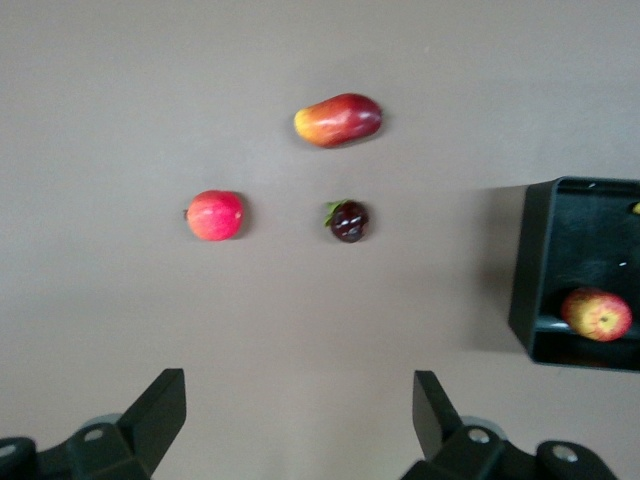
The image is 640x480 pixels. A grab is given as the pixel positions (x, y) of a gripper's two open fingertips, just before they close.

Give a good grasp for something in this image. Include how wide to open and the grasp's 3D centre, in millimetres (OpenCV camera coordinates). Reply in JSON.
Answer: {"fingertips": [[322, 209], [373, 230]], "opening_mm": 81, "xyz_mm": [36, -36, 573]}

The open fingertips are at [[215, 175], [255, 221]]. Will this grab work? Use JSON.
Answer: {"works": false, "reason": "slips"}

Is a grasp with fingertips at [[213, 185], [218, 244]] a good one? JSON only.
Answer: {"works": true}

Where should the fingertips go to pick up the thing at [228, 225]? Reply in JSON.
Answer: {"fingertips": [[209, 185], [224, 245]]}

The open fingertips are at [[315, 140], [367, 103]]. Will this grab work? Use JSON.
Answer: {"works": false, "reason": "too_narrow"}

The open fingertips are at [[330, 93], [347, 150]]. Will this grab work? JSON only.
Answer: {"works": true}

